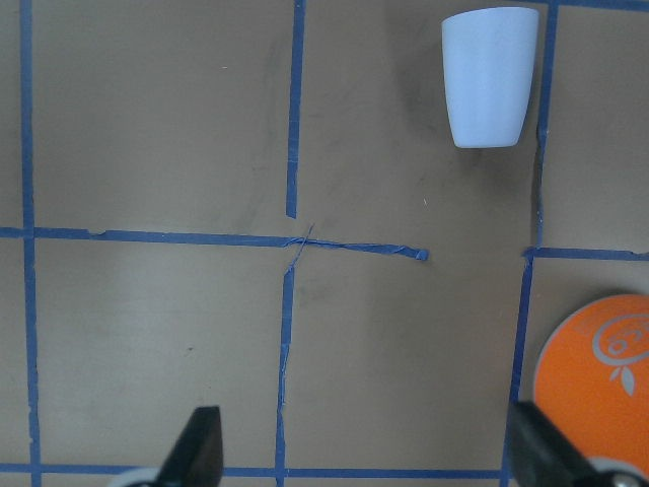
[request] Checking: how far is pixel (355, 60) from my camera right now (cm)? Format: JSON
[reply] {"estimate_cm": 43.5}
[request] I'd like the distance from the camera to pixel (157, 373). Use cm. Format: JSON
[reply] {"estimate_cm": 46.3}
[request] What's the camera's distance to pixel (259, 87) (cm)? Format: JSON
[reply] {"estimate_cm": 43.4}
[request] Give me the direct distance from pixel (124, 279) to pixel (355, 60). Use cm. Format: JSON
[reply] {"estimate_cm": 30.0}
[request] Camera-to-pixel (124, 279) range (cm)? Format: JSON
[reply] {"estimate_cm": 45.0}
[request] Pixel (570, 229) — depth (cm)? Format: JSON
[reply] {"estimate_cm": 46.7}
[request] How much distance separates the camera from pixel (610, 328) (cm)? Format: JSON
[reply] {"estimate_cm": 43.2}
